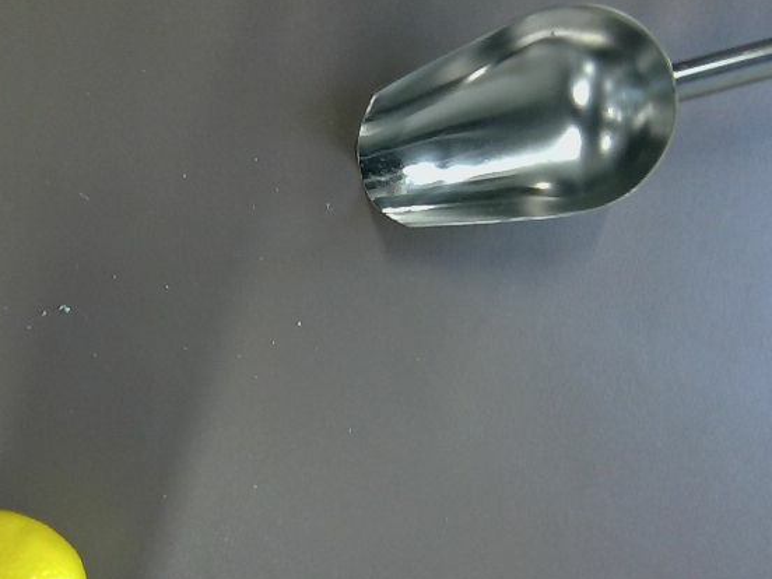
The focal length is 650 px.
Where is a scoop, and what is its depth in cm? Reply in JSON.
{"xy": [522, 116], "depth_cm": 31.1}
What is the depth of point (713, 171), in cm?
34.4
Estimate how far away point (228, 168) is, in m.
0.329
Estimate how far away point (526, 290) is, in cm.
33.8
